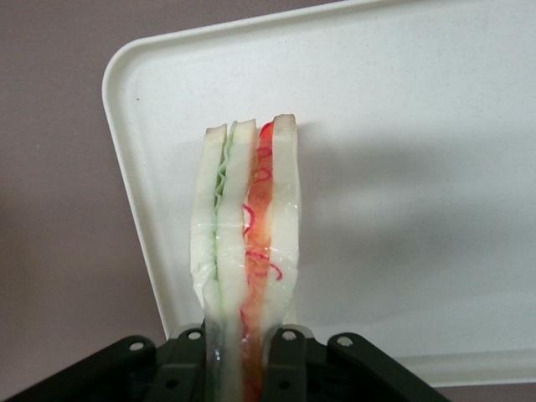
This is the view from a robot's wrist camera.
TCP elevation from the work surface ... 3.0 in.
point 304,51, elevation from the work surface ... 0.0 in.
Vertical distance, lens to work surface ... 8.6 in.
